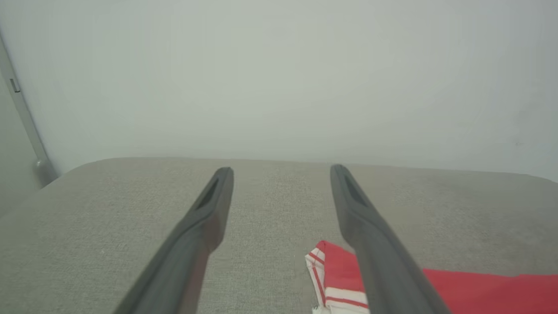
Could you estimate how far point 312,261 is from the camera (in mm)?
292

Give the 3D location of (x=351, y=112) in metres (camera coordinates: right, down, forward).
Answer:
(0.200, -0.125, 0.667)

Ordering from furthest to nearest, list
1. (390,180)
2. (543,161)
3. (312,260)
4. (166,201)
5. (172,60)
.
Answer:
(543,161), (172,60), (390,180), (166,201), (312,260)

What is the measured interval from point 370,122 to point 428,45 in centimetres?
23.7

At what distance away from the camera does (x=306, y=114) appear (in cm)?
67.2

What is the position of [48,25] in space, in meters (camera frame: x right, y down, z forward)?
(-0.554, -0.317, 0.587)

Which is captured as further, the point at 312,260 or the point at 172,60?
the point at 172,60

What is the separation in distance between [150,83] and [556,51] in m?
1.088

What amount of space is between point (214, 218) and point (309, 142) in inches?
25.36

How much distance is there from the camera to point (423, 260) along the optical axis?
295 millimetres

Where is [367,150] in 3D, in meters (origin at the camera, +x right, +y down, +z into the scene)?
(0.264, -0.021, 0.719)

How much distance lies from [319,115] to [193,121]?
347 millimetres

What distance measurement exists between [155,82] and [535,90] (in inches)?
41.34

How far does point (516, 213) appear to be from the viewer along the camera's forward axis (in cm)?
38.5

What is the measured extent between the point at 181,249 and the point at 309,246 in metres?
0.268

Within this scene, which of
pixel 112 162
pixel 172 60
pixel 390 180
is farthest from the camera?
pixel 172 60

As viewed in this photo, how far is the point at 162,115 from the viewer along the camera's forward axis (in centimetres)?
68.7

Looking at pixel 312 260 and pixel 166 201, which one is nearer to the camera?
pixel 312 260

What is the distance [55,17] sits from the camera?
1.899 feet

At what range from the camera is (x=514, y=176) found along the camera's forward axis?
521 millimetres

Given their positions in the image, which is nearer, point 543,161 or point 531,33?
point 531,33

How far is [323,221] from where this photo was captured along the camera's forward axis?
35.3 centimetres

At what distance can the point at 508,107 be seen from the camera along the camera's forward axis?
65.2cm
